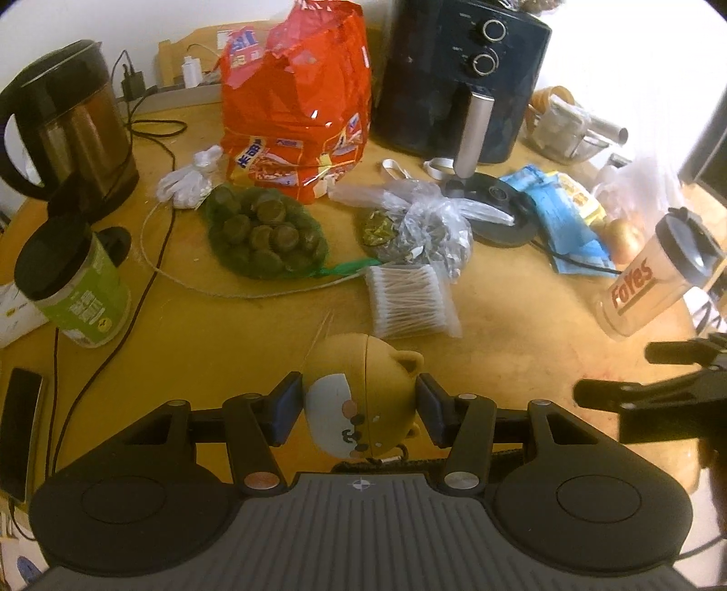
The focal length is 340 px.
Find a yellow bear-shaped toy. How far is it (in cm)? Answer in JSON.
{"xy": [357, 380], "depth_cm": 12.6}
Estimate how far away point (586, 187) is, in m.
0.558
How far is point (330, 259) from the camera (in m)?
0.377
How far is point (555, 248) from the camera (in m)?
0.417
